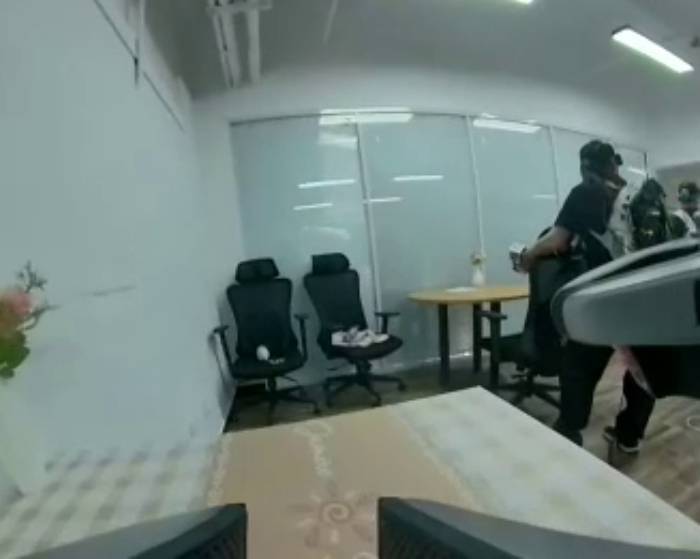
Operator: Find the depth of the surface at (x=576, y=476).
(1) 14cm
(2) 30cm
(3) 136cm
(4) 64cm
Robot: (2)
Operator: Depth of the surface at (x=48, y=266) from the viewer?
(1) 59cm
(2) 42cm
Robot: (1)
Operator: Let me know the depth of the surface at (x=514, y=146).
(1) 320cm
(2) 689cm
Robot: (1)
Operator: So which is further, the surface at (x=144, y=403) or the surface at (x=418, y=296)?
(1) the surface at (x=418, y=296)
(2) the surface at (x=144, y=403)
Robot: (1)
